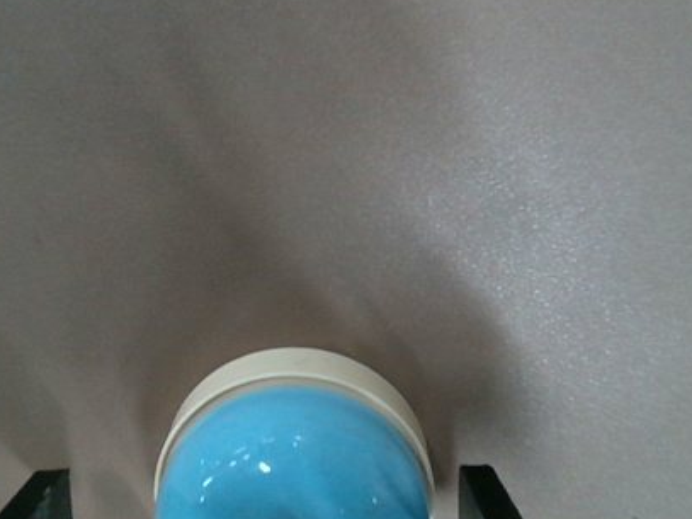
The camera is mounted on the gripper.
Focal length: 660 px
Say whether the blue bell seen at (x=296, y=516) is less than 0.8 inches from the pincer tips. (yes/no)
No
